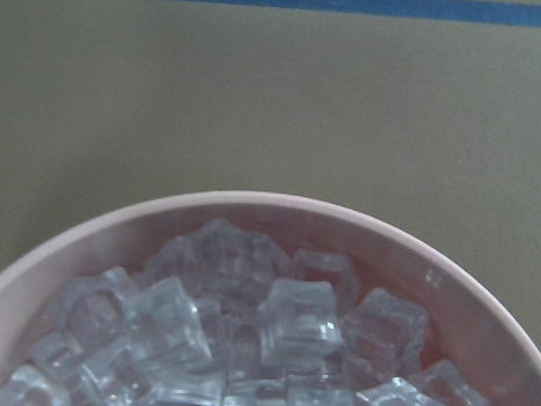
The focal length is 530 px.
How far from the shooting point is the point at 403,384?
181 millimetres

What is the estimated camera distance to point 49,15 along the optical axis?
238 millimetres

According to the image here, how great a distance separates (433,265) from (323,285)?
3.7cm

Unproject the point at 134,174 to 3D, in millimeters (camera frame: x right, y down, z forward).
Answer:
(-61, -13, 238)

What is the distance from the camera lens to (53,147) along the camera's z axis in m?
0.24

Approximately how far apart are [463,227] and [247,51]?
4.95 inches

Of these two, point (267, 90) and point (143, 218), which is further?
point (267, 90)

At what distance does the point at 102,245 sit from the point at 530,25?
0.21 meters

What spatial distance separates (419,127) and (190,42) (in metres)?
0.11

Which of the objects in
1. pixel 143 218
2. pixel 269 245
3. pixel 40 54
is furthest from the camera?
pixel 40 54

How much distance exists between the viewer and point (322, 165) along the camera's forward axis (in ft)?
0.79

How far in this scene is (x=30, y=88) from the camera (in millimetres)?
238

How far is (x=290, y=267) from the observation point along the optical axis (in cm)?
19.1

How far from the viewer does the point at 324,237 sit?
185mm

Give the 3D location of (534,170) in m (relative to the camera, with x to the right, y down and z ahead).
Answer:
(0.120, -0.015, 0.242)

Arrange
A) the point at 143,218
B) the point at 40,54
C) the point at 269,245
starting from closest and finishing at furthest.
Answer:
1. the point at 143,218
2. the point at 269,245
3. the point at 40,54

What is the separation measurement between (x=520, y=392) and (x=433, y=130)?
0.12 metres

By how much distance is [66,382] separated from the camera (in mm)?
179

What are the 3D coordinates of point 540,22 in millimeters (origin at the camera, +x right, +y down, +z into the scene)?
(123, -82, 242)

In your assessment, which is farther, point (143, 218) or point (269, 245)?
point (269, 245)

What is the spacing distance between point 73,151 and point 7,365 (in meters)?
0.10

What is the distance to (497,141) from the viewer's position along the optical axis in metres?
0.24

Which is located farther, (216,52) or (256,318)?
(216,52)
